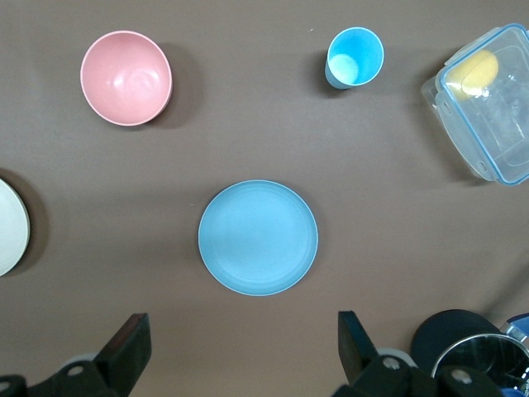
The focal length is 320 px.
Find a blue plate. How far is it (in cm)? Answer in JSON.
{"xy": [258, 236], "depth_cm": 55.1}
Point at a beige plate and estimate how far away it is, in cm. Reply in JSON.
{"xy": [10, 227], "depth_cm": 53.4}
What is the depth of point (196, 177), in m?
0.54
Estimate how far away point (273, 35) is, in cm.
50.6
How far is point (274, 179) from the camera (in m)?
0.54
